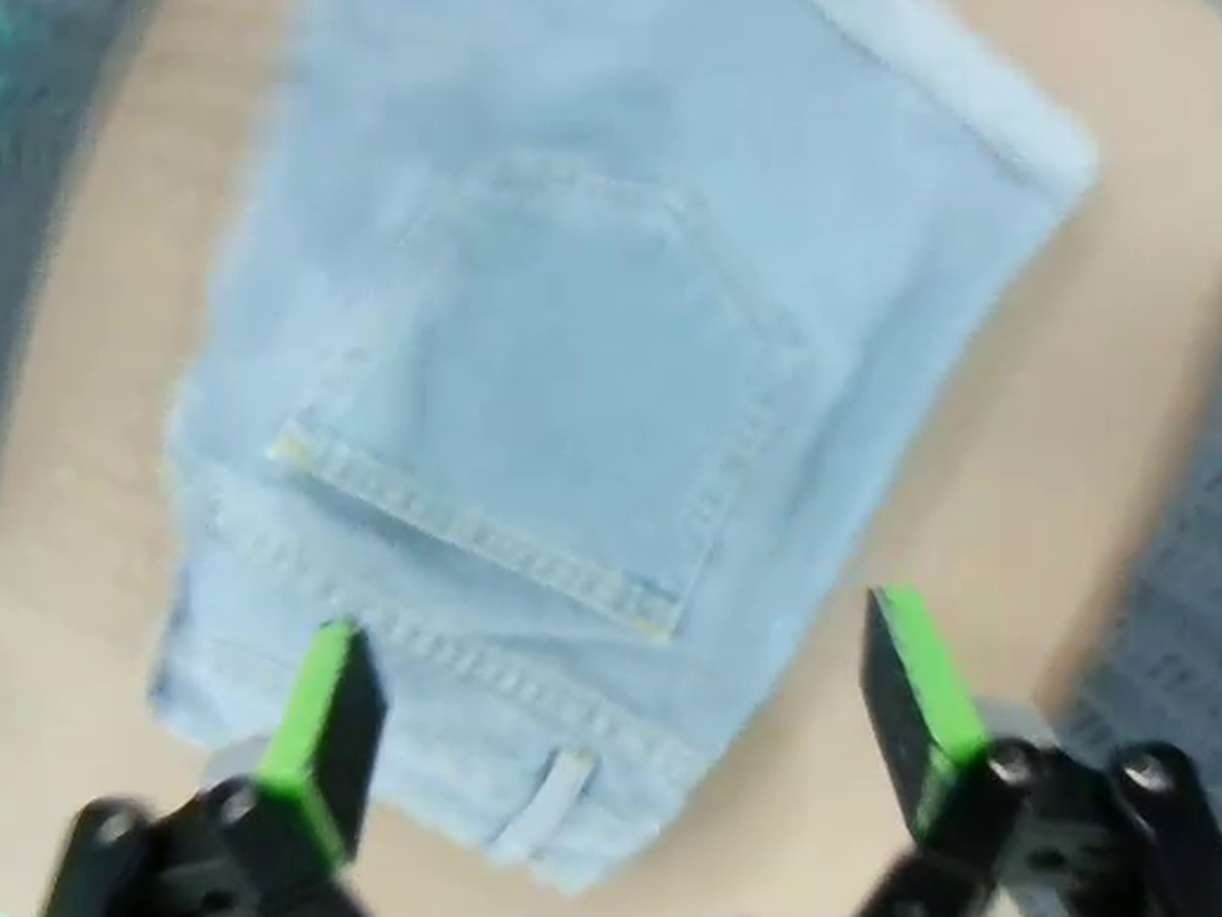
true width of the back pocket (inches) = 4.7
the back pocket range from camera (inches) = 9.8
